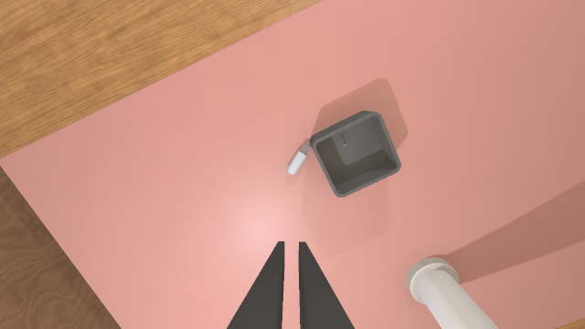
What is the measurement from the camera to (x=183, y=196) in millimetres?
464

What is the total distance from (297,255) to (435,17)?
44.4 centimetres

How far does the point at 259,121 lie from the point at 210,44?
2.822ft

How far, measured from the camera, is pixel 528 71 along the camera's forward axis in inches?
16.75

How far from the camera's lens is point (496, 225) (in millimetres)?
489

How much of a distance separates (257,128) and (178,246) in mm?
256

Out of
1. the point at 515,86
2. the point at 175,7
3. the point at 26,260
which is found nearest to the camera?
the point at 515,86

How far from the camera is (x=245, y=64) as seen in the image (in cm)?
41.5

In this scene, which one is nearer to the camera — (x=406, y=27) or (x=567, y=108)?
(x=406, y=27)

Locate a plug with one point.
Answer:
[298, 159]

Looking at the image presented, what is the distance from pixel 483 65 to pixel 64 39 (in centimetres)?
145.1

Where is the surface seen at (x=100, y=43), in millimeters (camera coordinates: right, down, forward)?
(-790, -497, 1117)

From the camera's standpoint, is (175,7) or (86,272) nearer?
(86,272)

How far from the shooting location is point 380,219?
1.581 feet

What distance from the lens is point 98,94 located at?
1.165 meters

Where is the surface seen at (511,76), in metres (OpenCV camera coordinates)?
(0.343, -0.138, 0.427)

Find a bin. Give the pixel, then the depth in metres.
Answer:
[358,153], 0.449 metres

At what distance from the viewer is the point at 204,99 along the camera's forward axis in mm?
426

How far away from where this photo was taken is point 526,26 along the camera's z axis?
1.343 feet
